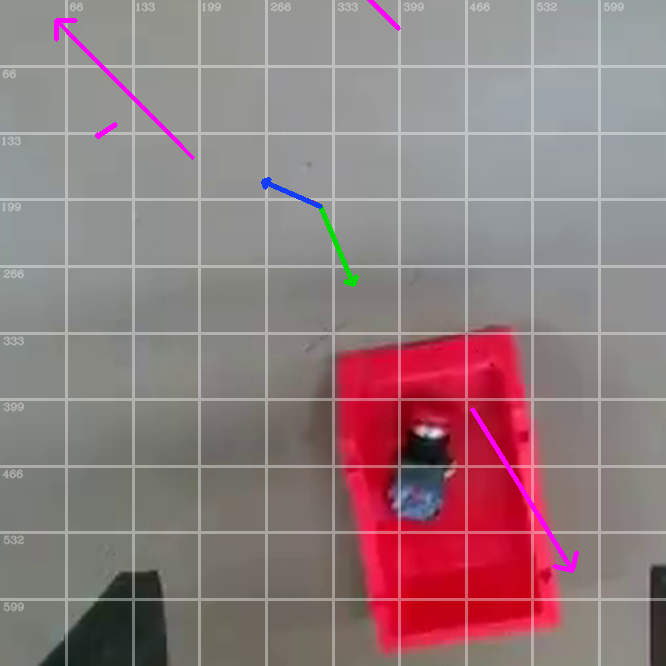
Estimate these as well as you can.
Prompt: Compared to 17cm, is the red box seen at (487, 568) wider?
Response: no

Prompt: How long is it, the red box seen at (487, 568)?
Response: 18.8cm

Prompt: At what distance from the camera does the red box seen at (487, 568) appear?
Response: 56.2cm

